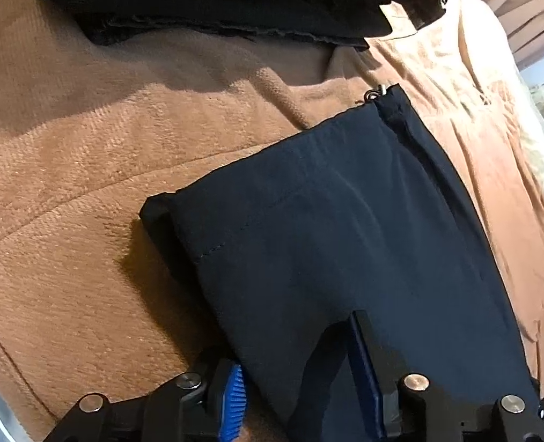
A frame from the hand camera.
The spot at (x=542, y=340) appears at a camera distance of 39.2cm.
The tan fleece blanket at (x=54, y=182) sits 8.6cm from the camera.
Between the spot at (x=524, y=150) and the spot at (x=211, y=281), the one that comes first in depth is the spot at (x=211, y=281).
The range from the camera to the spot at (x=277, y=118) is 16.1cm.
The camera is separated from the spot at (x=164, y=319) by 9.7cm.
The 3D distance between the spot at (x=164, y=319) and the tan fleece blanket at (x=54, y=182) comes to 5.6cm.
